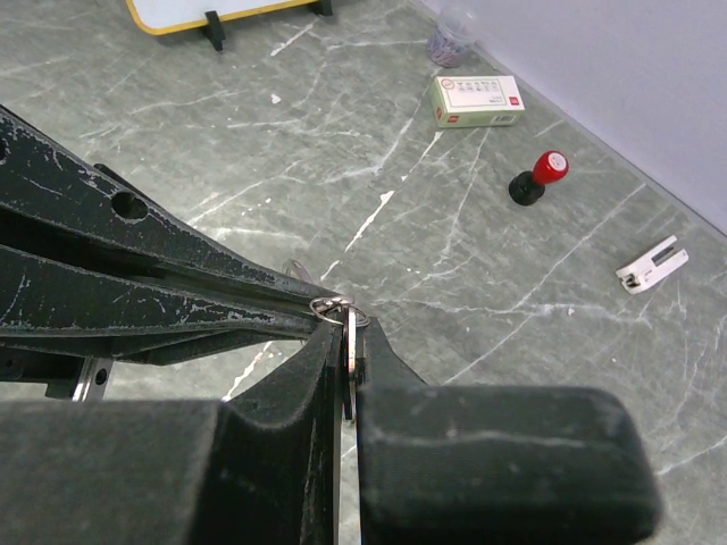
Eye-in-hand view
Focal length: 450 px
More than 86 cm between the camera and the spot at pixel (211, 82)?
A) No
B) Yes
A
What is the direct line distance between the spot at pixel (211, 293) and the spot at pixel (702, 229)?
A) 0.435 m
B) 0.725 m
B
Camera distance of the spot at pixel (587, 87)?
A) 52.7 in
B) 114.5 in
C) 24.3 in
C
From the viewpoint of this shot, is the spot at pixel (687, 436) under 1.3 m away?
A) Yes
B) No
A
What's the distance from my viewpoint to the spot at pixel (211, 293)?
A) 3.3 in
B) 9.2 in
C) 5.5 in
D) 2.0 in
C
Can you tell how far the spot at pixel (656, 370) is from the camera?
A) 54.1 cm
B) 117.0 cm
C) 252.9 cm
A
